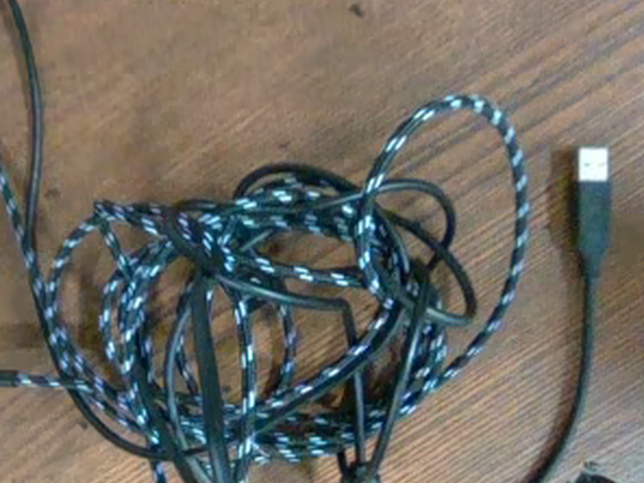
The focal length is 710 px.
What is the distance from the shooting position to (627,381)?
28.6cm

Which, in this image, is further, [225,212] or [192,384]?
[192,384]

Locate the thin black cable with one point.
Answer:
(581, 355)

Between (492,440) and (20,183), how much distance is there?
0.21 metres

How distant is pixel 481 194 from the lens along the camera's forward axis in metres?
0.29

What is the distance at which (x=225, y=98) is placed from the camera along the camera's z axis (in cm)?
28.3

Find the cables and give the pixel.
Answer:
(259, 336)

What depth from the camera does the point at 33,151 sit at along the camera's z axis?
0.28 meters

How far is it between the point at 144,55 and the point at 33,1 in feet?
0.17

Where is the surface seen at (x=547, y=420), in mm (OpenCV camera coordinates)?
(86, 70, 283)

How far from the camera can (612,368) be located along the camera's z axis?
0.29 metres

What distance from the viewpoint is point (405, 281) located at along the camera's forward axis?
0.25m

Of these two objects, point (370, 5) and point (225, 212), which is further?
point (370, 5)

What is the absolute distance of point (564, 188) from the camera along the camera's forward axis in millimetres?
288

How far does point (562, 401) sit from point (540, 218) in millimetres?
71

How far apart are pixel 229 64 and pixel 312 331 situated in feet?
0.37

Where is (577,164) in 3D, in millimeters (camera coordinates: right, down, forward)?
(97, -30, 286)

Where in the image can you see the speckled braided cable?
(11, 192)

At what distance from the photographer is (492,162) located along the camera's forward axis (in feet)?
0.94
